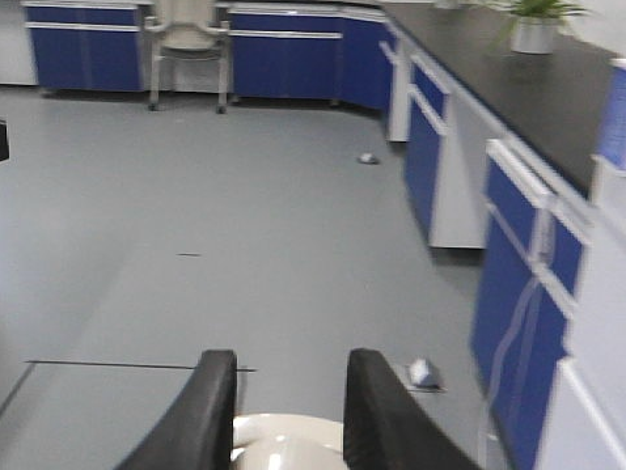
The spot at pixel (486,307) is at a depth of 170 centimeters.
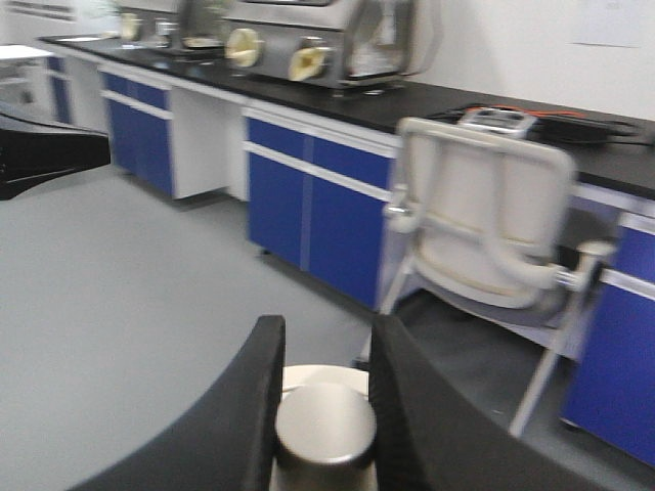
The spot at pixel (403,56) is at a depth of 205 centimeters.
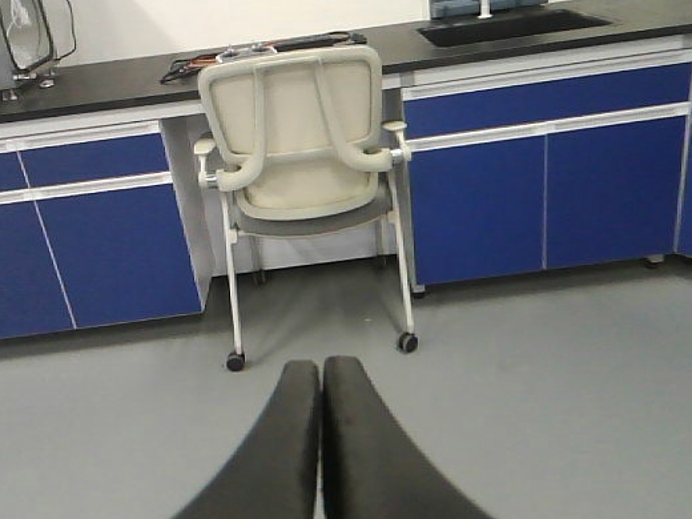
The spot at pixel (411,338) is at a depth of 183 centimeters.
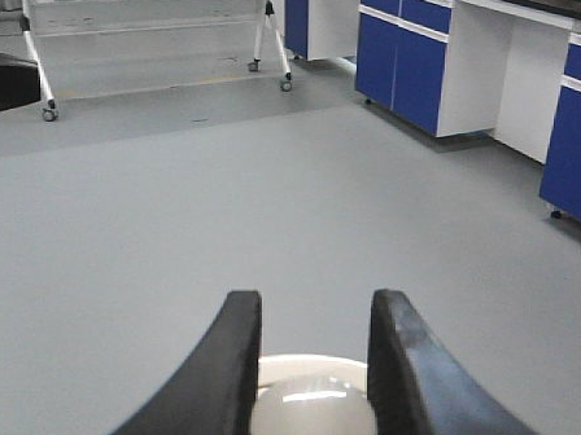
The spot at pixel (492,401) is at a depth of 9 centimeters.
